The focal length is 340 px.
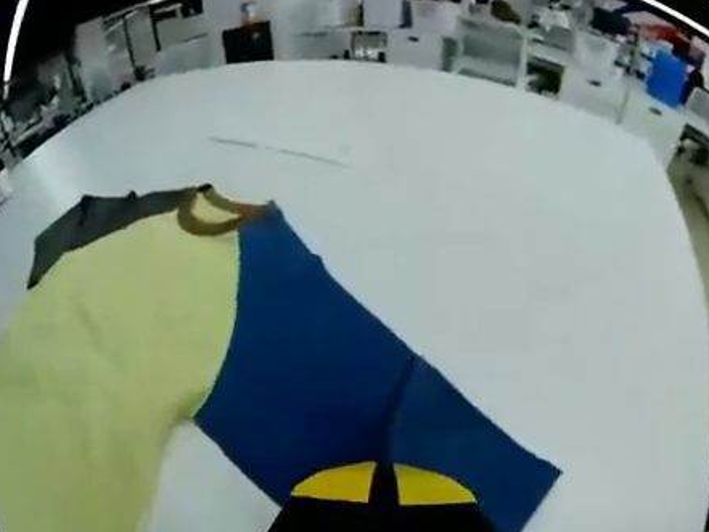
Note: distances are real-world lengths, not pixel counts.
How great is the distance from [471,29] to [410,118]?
175.3cm

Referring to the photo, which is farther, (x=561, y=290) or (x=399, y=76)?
(x=399, y=76)

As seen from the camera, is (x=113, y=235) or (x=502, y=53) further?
(x=502, y=53)

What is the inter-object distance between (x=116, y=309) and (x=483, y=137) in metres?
0.515

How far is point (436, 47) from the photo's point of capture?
1844 millimetres

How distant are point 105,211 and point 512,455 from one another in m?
0.546

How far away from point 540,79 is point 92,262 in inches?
93.89

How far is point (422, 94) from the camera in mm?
633

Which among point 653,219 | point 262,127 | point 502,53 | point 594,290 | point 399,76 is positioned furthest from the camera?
point 502,53

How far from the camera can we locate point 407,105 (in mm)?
573

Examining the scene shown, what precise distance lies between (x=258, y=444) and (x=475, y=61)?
7.398ft

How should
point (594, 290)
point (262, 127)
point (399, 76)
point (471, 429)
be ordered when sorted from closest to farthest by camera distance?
point (471, 429) → point (594, 290) → point (262, 127) → point (399, 76)

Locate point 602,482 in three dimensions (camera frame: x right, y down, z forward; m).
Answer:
(0.150, 0.127, 0.134)

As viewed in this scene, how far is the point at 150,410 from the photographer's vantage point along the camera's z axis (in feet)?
0.594

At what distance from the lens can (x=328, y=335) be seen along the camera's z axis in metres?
0.228

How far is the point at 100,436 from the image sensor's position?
0.558ft

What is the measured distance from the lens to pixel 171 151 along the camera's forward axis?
51.9 centimetres

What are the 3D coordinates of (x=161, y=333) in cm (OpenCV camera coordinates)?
(-15.3, 4.9, 23.5)

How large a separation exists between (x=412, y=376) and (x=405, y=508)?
0.425ft

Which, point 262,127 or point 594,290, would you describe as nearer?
point 594,290

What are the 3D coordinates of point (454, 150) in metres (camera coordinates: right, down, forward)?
(0.132, -0.159, 0.429)

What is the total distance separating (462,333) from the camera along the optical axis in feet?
0.735

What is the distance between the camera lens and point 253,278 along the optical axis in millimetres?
270
